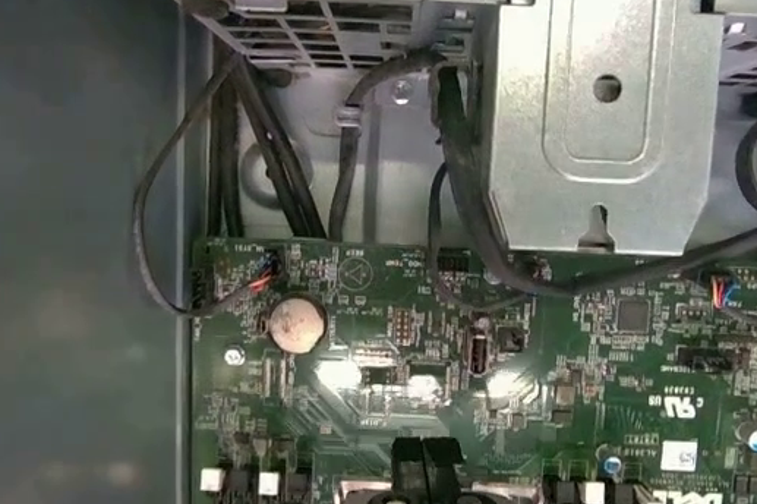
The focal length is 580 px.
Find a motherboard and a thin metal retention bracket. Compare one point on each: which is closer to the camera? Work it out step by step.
Motherboard: at (577, 397), depth ≈ 21.9 cm
Thin metal retention bracket: at (601, 75), depth ≈ 12.5 cm
Compare the depths: 12.5 < 21.9
Answer: thin metal retention bracket
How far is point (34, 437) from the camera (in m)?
0.13
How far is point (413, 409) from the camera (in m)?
0.22
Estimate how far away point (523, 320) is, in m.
0.22
